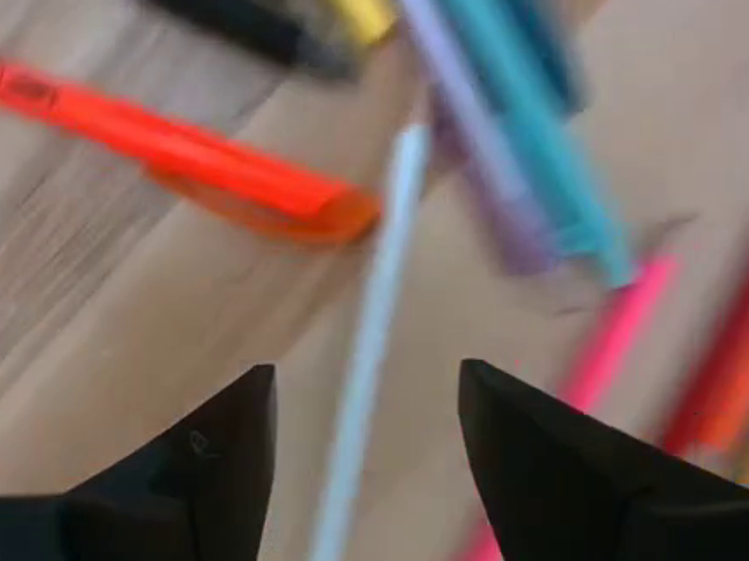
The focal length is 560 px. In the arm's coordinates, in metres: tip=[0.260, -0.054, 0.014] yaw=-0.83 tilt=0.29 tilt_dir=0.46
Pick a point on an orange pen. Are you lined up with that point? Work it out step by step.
Orange pen: pixel (85, 112)
Going straight down, the gripper lands at: (347, 361)
Offset right in the image ≈ -0.058 m
Offset up in the image ≈ 0.056 m
Image right, in the arm's axes = (cos(yaw), sin(yaw)) = (cos(-0.83), sin(-0.83)) = (0.675, -0.738)
Image up, in the arm's axes = (-sin(yaw), cos(yaw)) = (0.738, 0.675)
Move = offset right × image right + offset up × image up = -0.058 × (0.675, -0.738) + 0.056 × (0.738, 0.675) = (0.002, 0.081) m
Target = tip + move = (0.260, -0.054) + (0.002, 0.081) = (0.262, 0.027) m
Length of the move = √(0.002² + 0.081²) = 0.081 m
Lined up (within 0.02 m)? 0.081 ≥ 0.02, so no
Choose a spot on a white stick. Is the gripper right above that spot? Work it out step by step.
White stick: pixel (374, 302)
Going straight down, the gripper lands at: (347, 361)
Offset right in the image ≈ 0.006 m
Offset up in the image ≈ 0.013 m
Image right, in the arm's axes = (cos(yaw), sin(yaw)) = (cos(-0.83), sin(-0.83)) = (0.675, -0.738)
Image up, in the arm's axes = (-sin(yaw), cos(yaw)) = (0.738, 0.675)
Move = offset right × image right + offset up × image up = 0.006 × (0.675, -0.738) + 0.013 × (0.738, 0.675) = (0.014, 0.004) m
Target = tip + move = (0.260, -0.054) + (0.014, 0.004) = (0.274, -0.050) m
Length of the move = √(0.014² + 0.004²) = 0.015 m
Lined up (within 0.02 m)? 0.015 < 0.02, so yes
